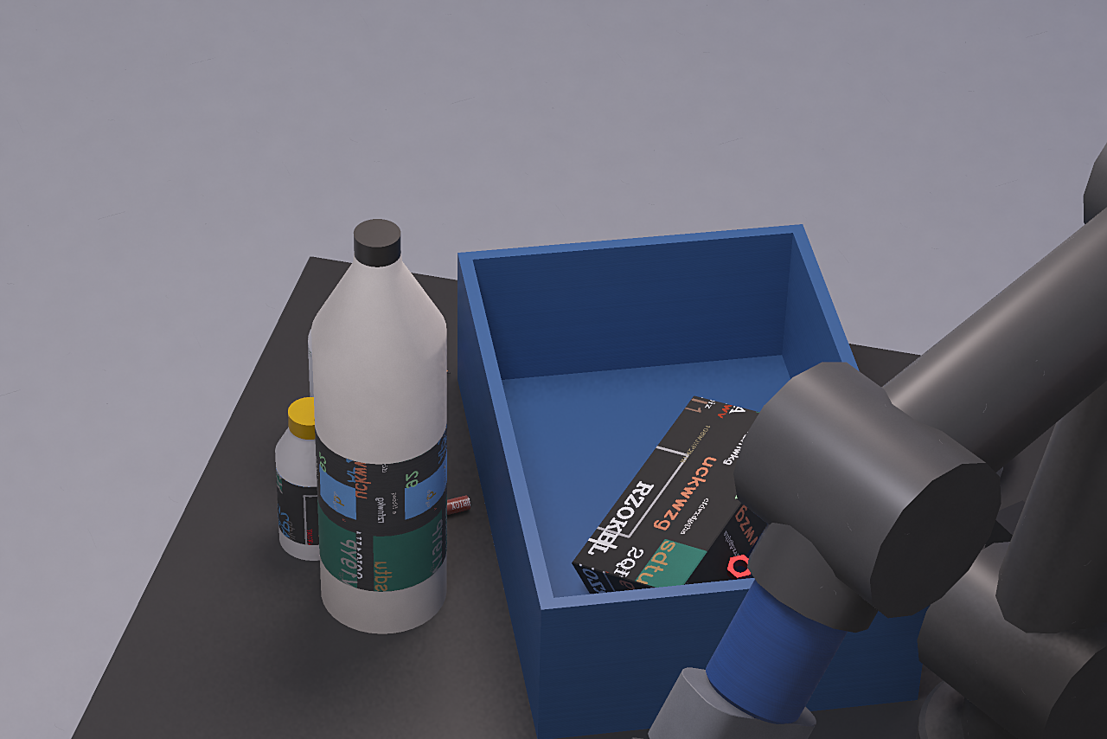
- The spot at pixel <230, 45> nearer to the lens than the bottle at <380, 440>? Write 1 for yes and 0 for no.
- 0
- Which is nearer in depth, the spot at pixel <979, 132> or the nut at <738, 562>? Tell me briefly.
- Looks like the nut at <738, 562>.
- Work out whether the spot at pixel <733, 324> or the spot at pixel <547, 583> is the more distant one. Tell me briefly.
- The spot at pixel <733, 324> is further away.
- Is the box at <677, 509> further away from the camera than the spot at pixel <35, 214>? Write 1 for yes and 0 for no.
- 0
- What depth would a depth sensor at the camera report for the spot at pixel <309, 89>? Tell me briefly.
- 364 cm or so.
